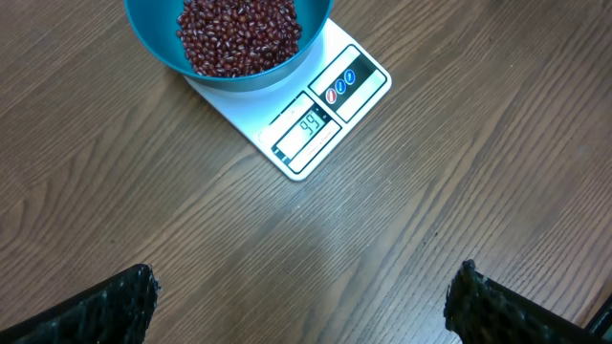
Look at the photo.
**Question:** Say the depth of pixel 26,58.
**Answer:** 338 mm

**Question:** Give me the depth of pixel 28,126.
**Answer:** 326 mm

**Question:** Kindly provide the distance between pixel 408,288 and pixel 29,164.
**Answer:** 410 mm

